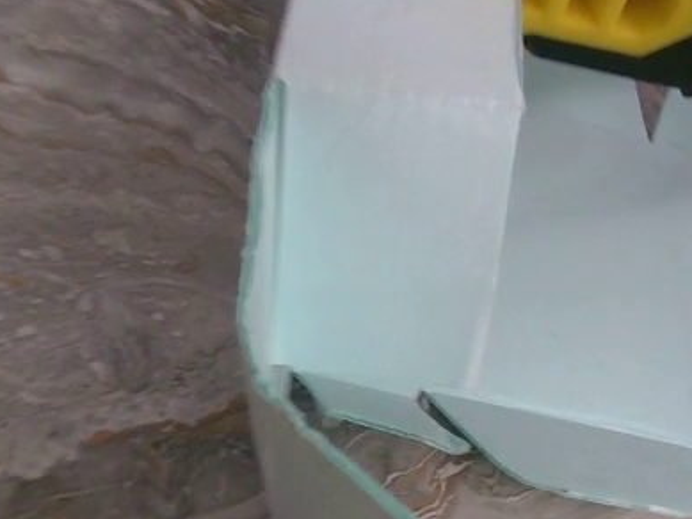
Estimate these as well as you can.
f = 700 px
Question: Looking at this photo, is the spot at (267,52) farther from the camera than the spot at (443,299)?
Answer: yep

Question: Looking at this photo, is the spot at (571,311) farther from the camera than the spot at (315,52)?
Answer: yep

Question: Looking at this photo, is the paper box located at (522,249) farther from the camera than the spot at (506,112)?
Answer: yep

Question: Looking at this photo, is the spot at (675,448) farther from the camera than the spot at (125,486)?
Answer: yep

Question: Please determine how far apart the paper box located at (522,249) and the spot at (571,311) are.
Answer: My estimate is 28 mm.

